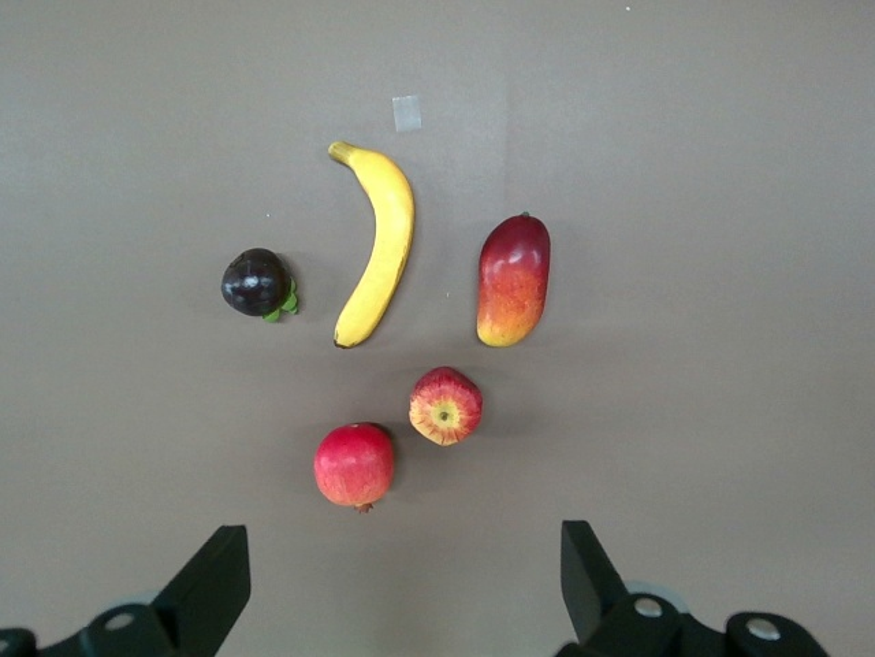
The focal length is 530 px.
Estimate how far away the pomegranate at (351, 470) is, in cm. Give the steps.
Real size ≈ 7.9 cm
Edges: (339, 505), (369, 424)
Apparent size = √((369 - 339)² + (505 - 424)²) = 86 px
Distance = focal length · real size / apparent size = 530 · 7.9 / 86 = 48.7 cm
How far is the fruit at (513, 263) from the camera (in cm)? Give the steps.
Real size ≈ 11.4 cm
Edges: (512, 344), (515, 216)
Apparent size = √((515 - 512)² + (344 - 216)²) = 128 px
Distance = focal length · real size / apparent size = 530 · 11.4 / 128 = 47.2 cm
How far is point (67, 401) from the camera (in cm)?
55.3
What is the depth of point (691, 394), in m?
0.53
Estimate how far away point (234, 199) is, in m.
0.51
